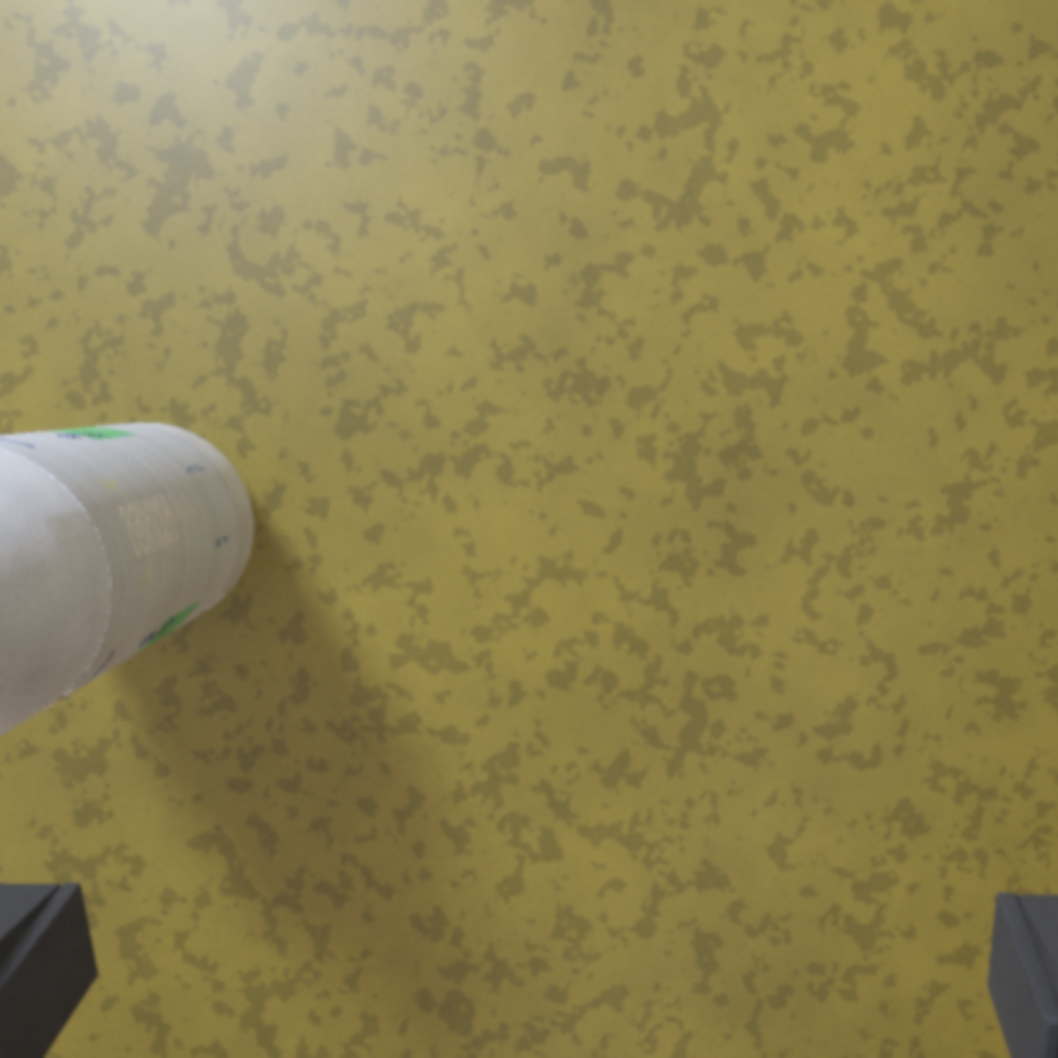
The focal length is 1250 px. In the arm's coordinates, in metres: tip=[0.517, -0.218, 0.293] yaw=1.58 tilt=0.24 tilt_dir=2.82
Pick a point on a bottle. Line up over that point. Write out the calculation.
Bottle: pixel (69, 563)
Going straight down, the gripper lands at: (568, 567)
Error right in the image: about -0.095 m
Error up in the image: about 0.022 m
Image right, in the arm's axes = (cos(yaw), sin(yaw)) = (cos(1.58), sin(1.58)) = (-0.009, 1.000)
Image up, in the arm's axes = (-sin(yaw), cos(yaw)) = (-1.000, -0.009)
Move = error right * image right + error up * image up = -0.095 * (-0.009, 1.000) + 0.022 * (-1.000, -0.009) = (-0.021, -0.095) m
New position = tip + move = (0.517, -0.218) + (-0.021, -0.095) = (0.496, -0.313) m
Distance to move = sqrt((-0.021)^2 + (-0.095)^2) = 0.097 m
Lined up before the move (within 0.02 m)? 0.097 >= 0.02, so no
